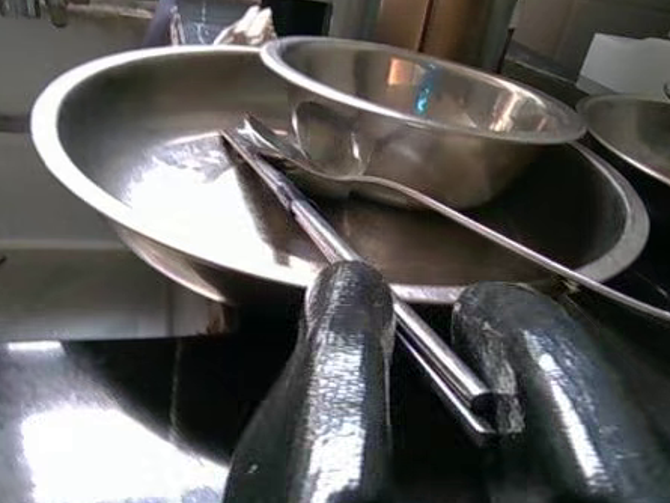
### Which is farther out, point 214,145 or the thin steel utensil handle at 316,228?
Point 214,145.

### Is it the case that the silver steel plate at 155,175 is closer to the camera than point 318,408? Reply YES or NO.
NO.

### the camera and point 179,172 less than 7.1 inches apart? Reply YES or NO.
NO.

